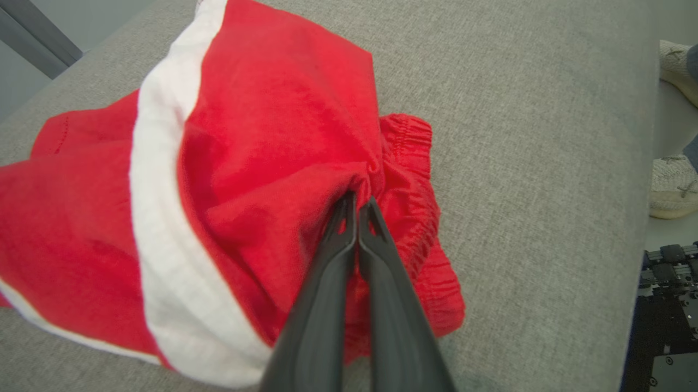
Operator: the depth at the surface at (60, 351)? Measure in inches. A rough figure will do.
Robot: 5
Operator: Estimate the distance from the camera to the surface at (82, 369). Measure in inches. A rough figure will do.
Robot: 5
